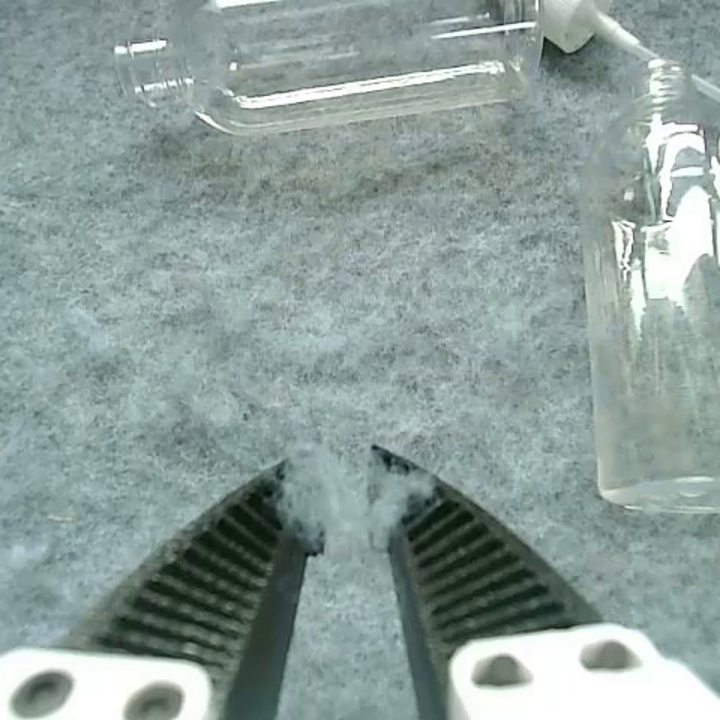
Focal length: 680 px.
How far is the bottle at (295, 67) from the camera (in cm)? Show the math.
Real size ≈ 13.0 cm
Edge pixels: (117, 67), (537, 67)
Apparent size = 537 - 117 = 420 px
Distance = focal length × real size / apparent size = 680 × 13.0 / 420 = 21.0 cm
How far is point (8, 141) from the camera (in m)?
0.205
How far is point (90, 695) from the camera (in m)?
0.072
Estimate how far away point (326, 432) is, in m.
0.169
